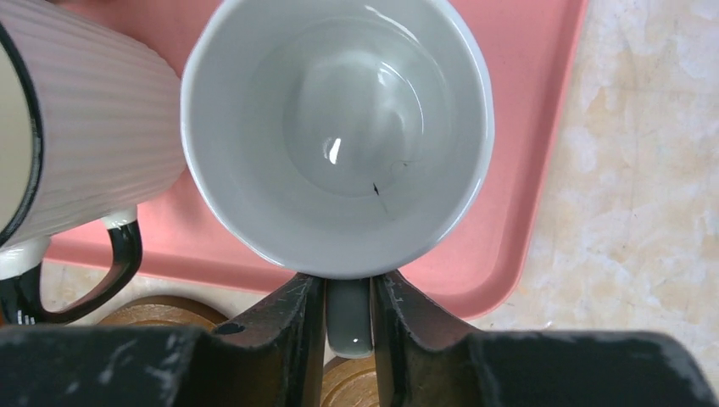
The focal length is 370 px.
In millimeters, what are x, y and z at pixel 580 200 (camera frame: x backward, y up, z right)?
(-192, 3, 116)

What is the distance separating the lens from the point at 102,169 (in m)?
0.13

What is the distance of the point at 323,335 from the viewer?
10.9 cm

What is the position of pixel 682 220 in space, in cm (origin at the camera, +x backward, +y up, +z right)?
(-19.2, -0.7, 17.0)

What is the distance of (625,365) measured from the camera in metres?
0.03

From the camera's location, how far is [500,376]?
3.1cm

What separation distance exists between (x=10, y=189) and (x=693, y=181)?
0.28m

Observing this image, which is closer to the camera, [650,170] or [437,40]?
[437,40]

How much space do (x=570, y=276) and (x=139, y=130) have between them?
0.22 m

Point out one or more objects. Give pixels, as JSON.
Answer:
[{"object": "white cup", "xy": [339, 127]}]

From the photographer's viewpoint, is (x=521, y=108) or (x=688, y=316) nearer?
(x=521, y=108)

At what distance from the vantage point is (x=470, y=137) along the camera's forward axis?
104 mm

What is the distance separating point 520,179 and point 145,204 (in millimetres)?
201

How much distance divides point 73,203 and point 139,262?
0.06 meters

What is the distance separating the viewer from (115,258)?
16.5 cm

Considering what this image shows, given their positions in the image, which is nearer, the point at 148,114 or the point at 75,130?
the point at 75,130

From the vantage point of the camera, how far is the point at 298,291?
97 millimetres

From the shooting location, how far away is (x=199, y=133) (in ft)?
0.34
